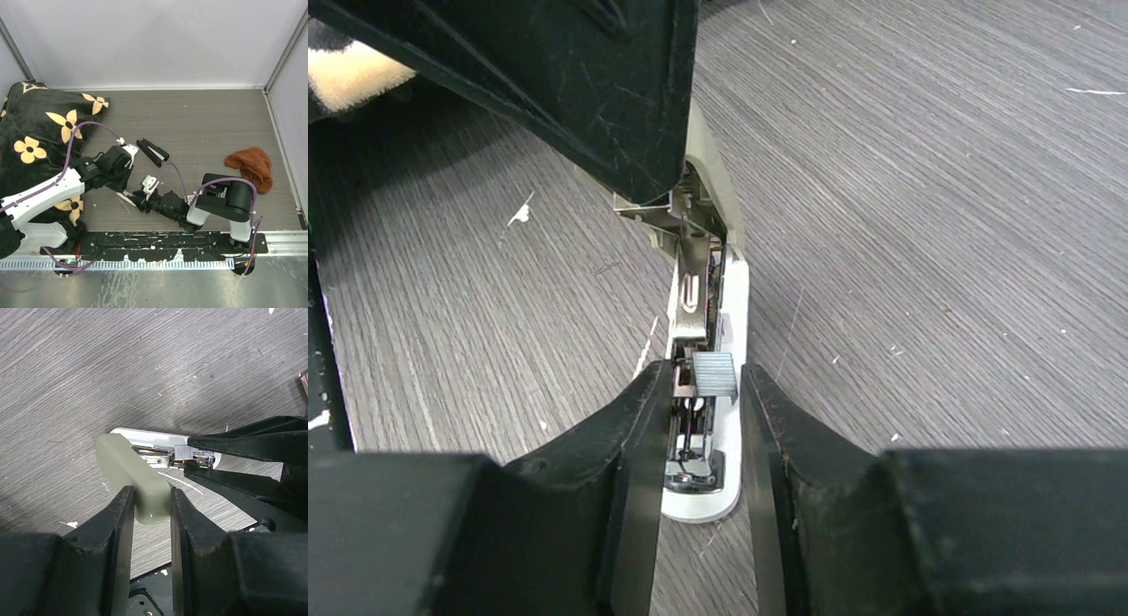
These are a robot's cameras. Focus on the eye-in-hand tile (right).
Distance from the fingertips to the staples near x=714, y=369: 0.4 centimeters.
